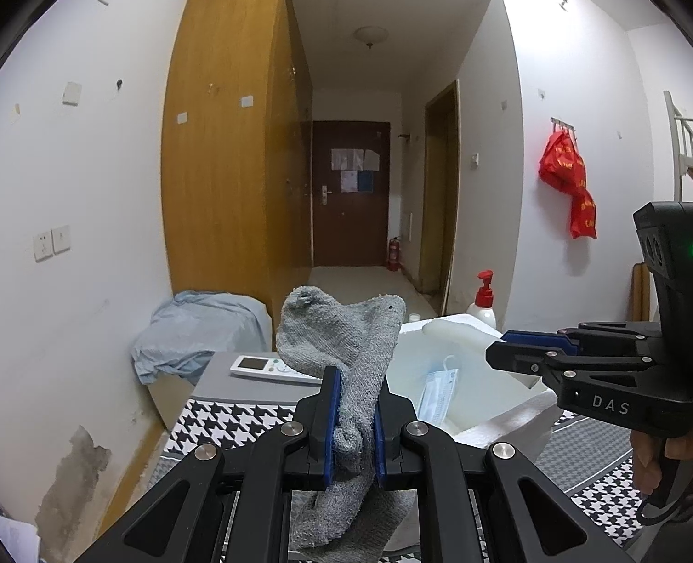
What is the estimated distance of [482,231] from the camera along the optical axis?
5.422ft

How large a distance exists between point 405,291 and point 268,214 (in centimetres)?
204.6

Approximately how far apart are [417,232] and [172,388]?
2.754 metres

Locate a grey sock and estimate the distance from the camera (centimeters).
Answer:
(346, 344), 13.8 centimeters

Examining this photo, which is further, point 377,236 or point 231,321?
point 377,236

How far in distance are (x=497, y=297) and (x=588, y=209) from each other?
78.5 centimetres

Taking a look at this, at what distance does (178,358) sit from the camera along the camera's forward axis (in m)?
0.938

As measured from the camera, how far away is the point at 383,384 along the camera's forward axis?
0.344ft

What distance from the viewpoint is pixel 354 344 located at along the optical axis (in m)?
0.136

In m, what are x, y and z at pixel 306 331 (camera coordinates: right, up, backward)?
(-0.021, -0.026, -0.148)

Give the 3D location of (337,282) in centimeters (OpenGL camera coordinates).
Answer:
(-11.1, -1.1, -336.5)

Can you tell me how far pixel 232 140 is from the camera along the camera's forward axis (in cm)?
117.1

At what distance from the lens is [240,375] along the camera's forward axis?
457mm

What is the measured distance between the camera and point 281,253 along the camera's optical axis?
67.97 inches

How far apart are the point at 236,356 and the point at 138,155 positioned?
115.1cm

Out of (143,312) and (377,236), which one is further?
(377,236)

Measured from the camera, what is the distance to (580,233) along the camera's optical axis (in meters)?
1.175

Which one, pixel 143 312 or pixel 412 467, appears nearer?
pixel 412 467
